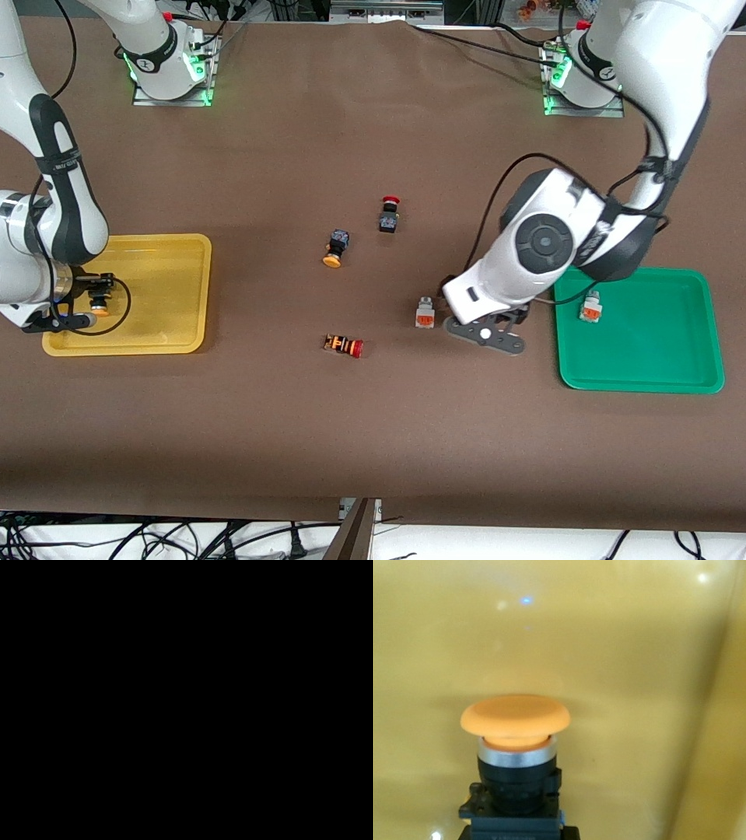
Any idea how far the spot at pixel 654,608 is from the yellow-orange cap near 515,717 in cm? Leave out the unit. 6.6
The spot at pixel 469,703 is how far from the camera in cm? Leave out the unit. 14.1
closer one? the spot at pixel 637,823 / the spot at pixel 728,665 spot at pixel 728,665
The yellow-orange cap near 515,717 vs the spot at pixel 594,812, which is nearer the lens? yellow-orange cap near 515,717
The spot at pixel 585,773 is less than 30 centimetres from camera, true? (Y/N) Y
What distance is the spot at pixel 654,608 from the camera at in cm? Leave out the unit. 13.2
Find the depth of the spot at pixel 695,650. [cm] Leave out the unit. 13.8
How far is the spot at pixel 594,812 from the spot at pixel 637,823 in cm? Leave out the unit. 2.2
